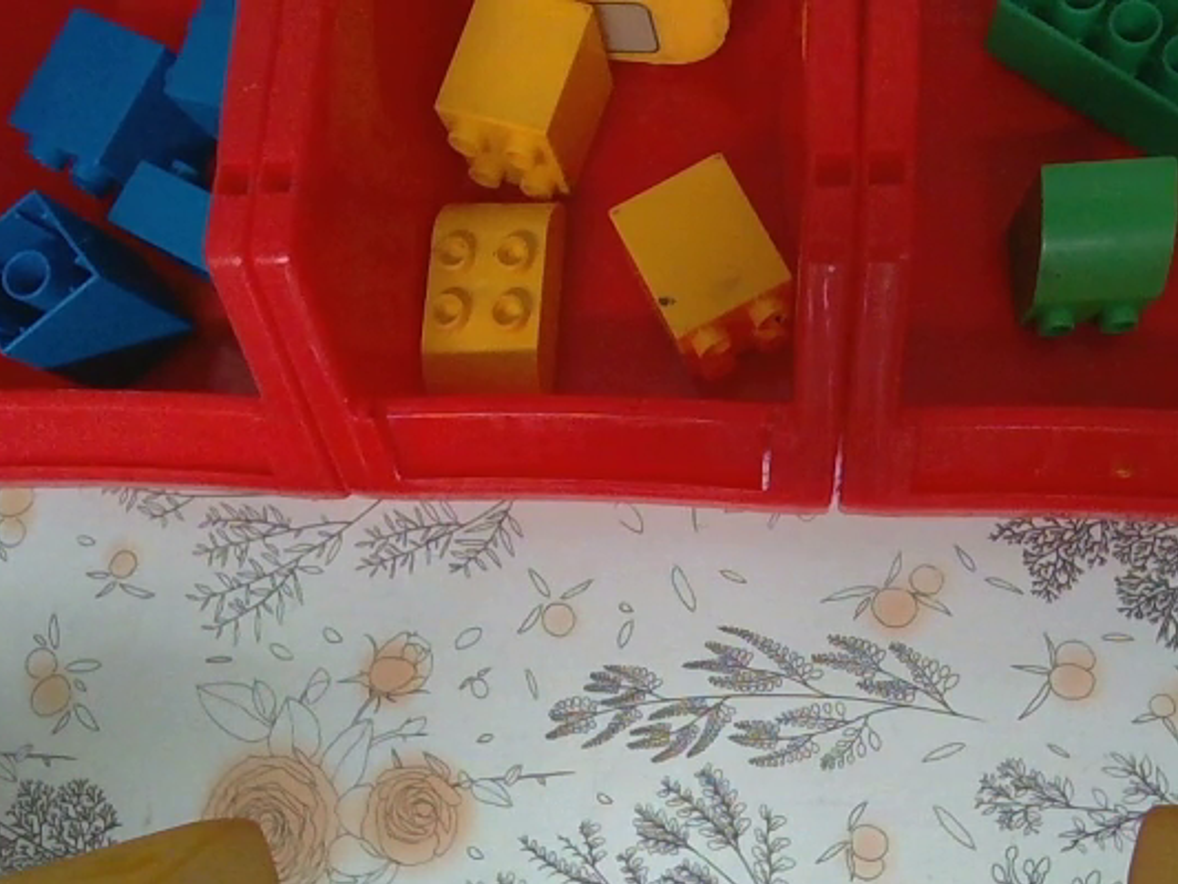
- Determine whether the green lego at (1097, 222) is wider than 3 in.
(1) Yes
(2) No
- (2)
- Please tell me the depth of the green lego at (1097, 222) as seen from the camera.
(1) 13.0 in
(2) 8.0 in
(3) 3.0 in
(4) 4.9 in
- (2)
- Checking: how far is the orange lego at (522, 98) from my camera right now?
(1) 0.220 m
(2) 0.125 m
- (1)
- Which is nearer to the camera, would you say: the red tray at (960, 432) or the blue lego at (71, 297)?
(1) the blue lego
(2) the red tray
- (2)
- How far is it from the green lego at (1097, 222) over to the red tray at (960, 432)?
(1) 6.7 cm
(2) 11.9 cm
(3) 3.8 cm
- (1)
